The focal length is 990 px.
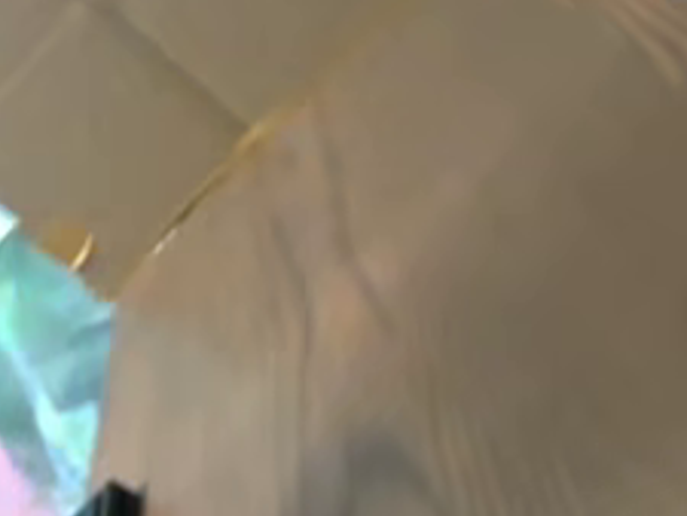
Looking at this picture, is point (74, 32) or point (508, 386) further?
point (74, 32)

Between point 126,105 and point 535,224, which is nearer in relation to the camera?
point 535,224

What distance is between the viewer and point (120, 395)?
76.4 centimetres

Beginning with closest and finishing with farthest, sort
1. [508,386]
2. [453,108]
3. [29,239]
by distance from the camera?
[508,386]
[453,108]
[29,239]

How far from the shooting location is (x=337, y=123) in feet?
2.548

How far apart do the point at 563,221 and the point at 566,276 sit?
0.123 ft

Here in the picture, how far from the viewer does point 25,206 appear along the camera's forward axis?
924 millimetres

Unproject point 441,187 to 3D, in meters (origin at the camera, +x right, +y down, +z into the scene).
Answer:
(0.058, -0.040, 0.567)

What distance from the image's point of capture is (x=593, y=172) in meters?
0.451

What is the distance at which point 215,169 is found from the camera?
92.3 centimetres

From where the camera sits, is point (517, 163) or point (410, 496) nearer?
point (410, 496)

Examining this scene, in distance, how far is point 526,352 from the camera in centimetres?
40.4

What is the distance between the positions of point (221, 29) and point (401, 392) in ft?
1.629

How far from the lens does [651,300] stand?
1.188ft

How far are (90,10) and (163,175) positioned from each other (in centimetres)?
15.1

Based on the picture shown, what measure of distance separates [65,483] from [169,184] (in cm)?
35.1

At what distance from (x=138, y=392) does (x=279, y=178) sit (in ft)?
0.639

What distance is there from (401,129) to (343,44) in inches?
9.51

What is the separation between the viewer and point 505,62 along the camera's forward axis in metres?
0.607

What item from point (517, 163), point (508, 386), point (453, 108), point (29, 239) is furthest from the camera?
point (29, 239)

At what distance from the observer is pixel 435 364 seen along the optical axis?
1.485ft

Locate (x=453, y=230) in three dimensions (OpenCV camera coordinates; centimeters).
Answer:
(5.9, -1.4, 52.1)

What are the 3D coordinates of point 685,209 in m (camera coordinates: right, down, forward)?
(0.137, -0.020, 0.382)
